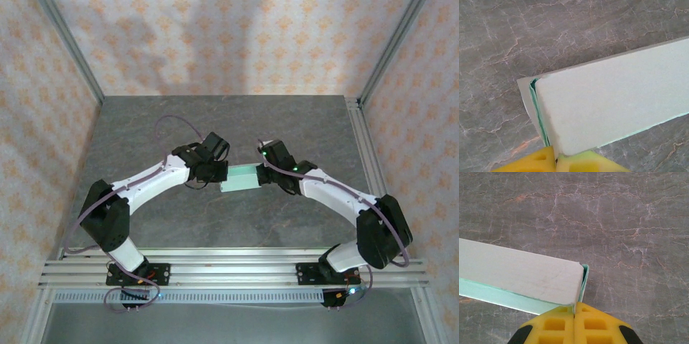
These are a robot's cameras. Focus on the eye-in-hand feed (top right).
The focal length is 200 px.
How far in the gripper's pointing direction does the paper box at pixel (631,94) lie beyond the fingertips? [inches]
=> 0.7 in
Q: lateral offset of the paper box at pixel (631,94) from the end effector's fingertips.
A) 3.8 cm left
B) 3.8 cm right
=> B
